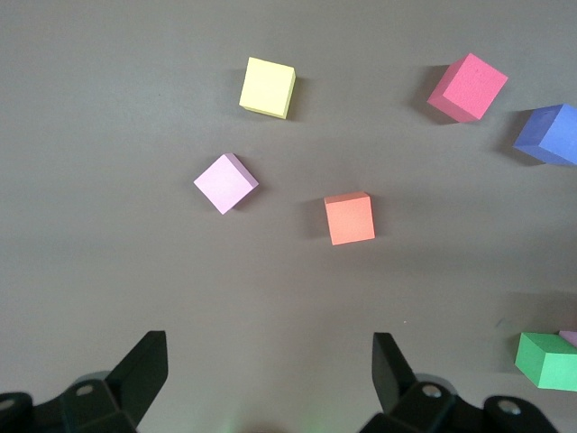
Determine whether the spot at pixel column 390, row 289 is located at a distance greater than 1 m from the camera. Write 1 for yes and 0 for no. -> 0
